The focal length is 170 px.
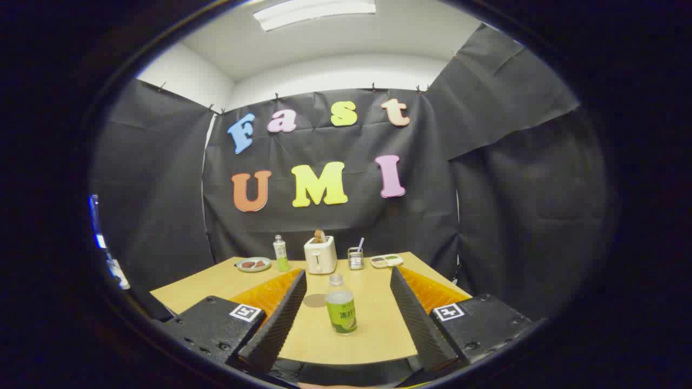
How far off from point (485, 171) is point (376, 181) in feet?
2.197

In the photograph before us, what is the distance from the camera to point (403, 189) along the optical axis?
41.02 inches

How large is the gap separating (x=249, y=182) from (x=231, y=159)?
305mm

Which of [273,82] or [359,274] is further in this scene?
[273,82]

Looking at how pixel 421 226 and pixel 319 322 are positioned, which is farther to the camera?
pixel 421 226

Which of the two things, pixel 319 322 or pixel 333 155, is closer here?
pixel 319 322

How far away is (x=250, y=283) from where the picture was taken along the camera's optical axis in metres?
0.547

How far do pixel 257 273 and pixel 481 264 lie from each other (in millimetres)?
1250

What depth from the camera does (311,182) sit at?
105.4 cm

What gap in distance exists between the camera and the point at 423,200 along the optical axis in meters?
1.036

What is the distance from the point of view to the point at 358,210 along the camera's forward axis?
3.372ft

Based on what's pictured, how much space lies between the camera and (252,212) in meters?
1.005

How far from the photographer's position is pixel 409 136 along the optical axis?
106.3 centimetres

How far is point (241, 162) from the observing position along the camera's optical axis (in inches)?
41.47

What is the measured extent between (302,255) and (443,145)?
126.3 centimetres

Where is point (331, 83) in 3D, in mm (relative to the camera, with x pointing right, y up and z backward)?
(-163, 1116, -1158)

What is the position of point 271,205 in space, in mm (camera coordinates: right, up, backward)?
(-504, -50, -1021)

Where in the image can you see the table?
(378, 330)
